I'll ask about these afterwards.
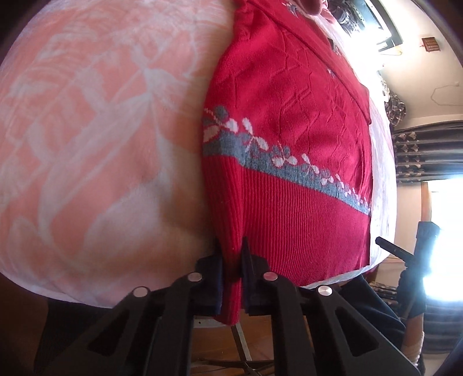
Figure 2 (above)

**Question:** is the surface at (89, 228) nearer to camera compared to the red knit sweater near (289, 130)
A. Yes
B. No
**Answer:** A.

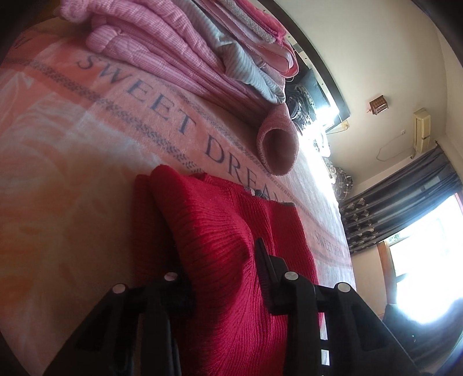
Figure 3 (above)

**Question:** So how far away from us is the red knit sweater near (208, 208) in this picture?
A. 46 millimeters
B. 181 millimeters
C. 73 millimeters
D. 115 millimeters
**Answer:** D.

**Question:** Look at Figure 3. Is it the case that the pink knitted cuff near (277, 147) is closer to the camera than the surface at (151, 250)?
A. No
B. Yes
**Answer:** A.

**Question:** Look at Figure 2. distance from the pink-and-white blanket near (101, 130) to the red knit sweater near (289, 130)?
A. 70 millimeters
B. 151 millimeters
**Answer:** B.

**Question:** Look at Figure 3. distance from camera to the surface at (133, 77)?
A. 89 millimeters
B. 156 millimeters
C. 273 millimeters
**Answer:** B.

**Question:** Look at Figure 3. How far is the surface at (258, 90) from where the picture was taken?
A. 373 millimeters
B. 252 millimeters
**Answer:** B.

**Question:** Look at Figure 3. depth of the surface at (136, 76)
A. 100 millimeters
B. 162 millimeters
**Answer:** B.

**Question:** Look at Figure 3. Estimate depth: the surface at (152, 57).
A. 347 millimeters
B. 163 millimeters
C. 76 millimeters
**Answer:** B.

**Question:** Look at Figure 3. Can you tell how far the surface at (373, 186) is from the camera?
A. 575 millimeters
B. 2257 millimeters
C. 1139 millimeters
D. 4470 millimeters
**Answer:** B.

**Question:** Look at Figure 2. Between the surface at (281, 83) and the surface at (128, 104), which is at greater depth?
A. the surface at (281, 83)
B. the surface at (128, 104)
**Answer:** A.

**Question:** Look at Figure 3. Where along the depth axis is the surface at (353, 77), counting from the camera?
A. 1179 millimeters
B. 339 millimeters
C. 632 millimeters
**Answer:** A.

